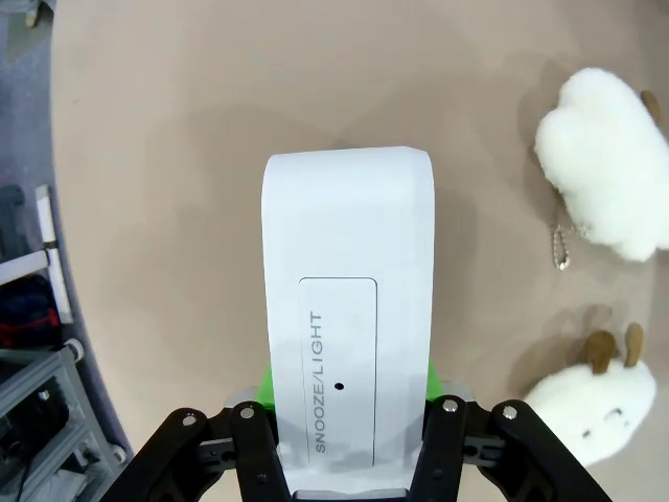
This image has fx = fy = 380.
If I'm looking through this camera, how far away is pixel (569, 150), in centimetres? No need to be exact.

Somewhere near 14 cm.

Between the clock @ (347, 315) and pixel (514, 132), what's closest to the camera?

The clock @ (347, 315), it seems.

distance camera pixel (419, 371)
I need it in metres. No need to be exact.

That's 0.10 m.

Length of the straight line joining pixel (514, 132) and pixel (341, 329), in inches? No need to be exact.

I get 5 in.

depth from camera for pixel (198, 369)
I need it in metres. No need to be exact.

It's 0.19 m away.

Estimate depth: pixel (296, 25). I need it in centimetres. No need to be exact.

Close to 16 cm.

